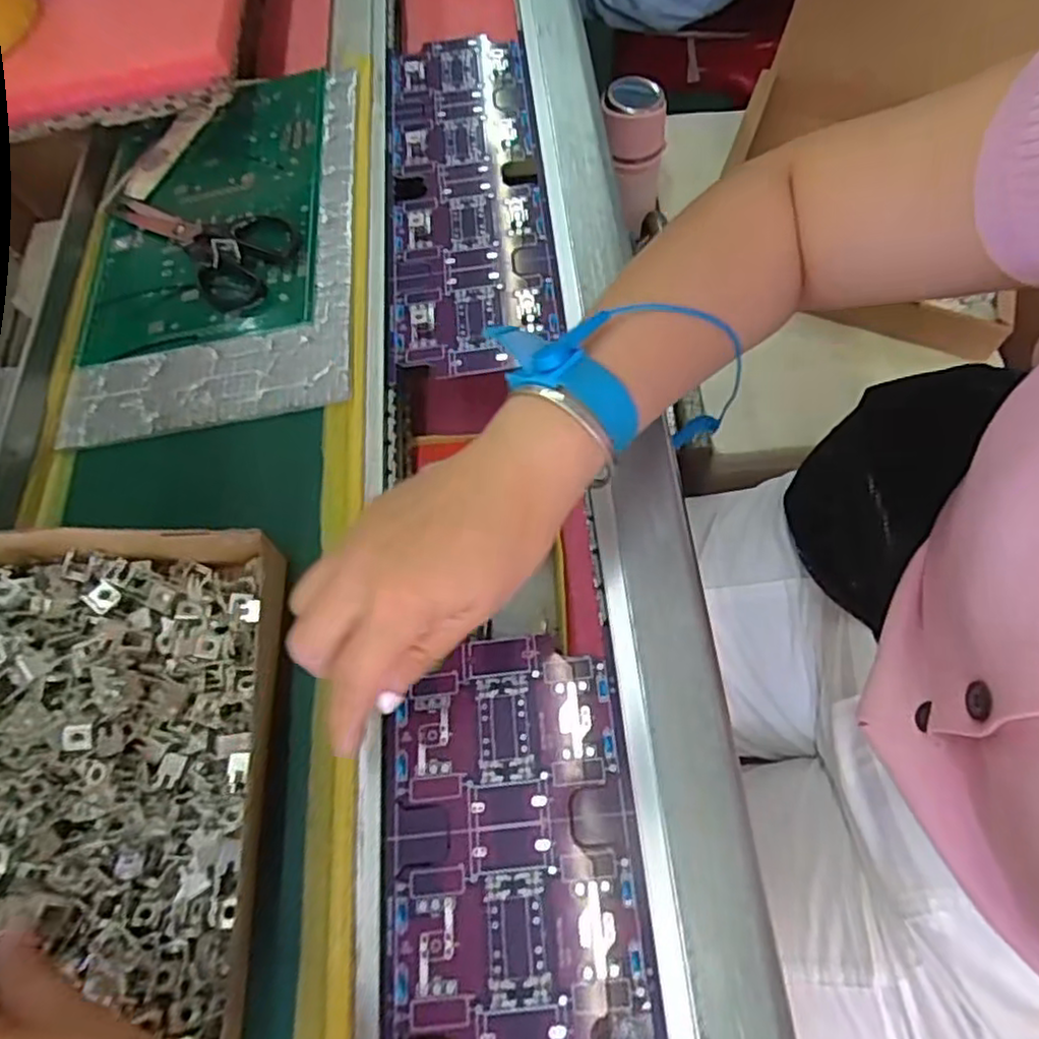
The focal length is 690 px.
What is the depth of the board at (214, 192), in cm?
48.3
